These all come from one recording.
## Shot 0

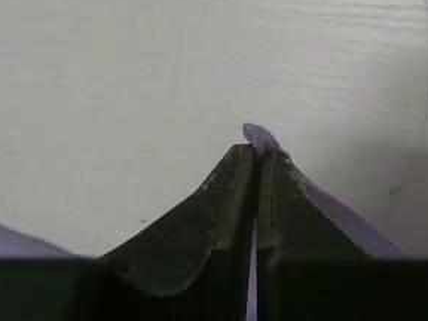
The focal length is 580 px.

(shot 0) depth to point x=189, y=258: 8 cm.
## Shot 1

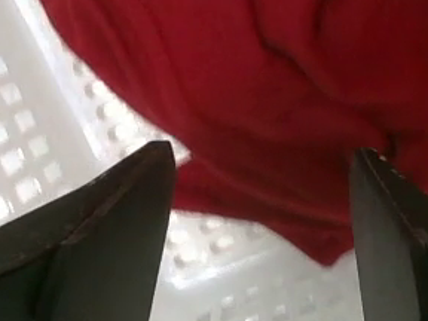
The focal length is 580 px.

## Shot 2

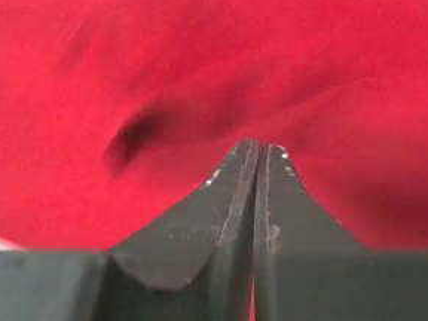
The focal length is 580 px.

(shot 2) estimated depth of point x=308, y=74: 20 cm.
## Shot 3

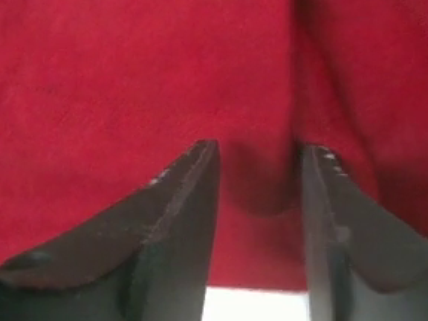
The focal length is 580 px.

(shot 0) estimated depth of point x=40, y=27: 30 cm.
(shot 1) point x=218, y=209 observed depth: 21 cm.
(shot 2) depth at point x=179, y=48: 23 cm.
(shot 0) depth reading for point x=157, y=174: 29 cm.
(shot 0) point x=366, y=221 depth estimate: 25 cm.
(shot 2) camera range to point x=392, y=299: 3 cm.
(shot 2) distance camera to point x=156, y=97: 24 cm.
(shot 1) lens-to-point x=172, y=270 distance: 24 cm.
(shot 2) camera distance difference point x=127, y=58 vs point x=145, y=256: 16 cm.
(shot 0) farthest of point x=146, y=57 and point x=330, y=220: Point x=146, y=57.
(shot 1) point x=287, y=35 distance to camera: 14 cm.
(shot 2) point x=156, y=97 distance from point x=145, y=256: 16 cm.
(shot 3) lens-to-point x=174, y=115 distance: 17 cm.
